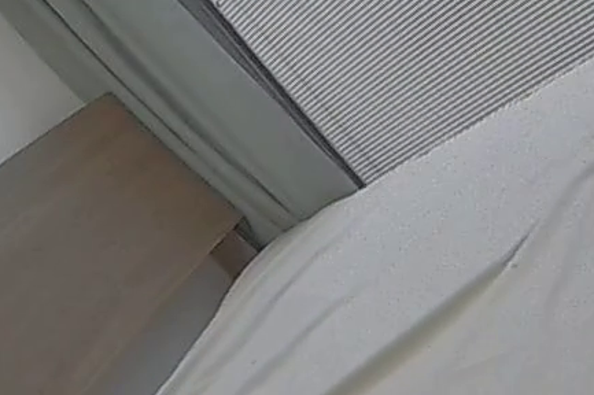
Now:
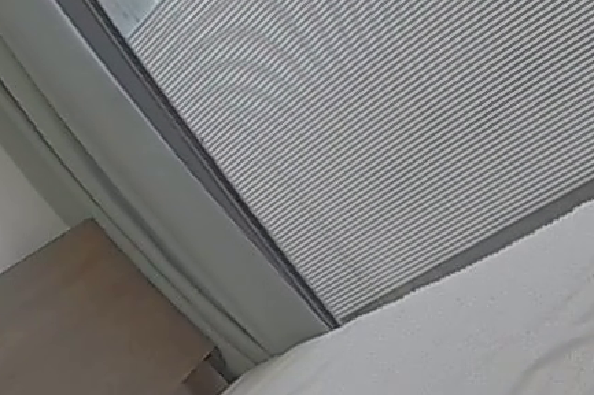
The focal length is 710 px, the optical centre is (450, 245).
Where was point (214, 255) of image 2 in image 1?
[240, 123]
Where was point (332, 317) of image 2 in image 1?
[362, 178]
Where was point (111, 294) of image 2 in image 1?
[136, 170]
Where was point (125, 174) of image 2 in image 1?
[145, 45]
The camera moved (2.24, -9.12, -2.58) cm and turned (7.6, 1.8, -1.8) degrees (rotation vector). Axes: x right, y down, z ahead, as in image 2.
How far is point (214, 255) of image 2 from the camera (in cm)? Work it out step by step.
Same point in image 1: (240, 123)
Lens distortion: too large to triangulate
Depth ≈ 135.3 cm
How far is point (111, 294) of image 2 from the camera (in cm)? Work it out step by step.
Same point in image 1: (136, 170)
Lens distortion: too large to triangulate
Depth ≈ 135.9 cm
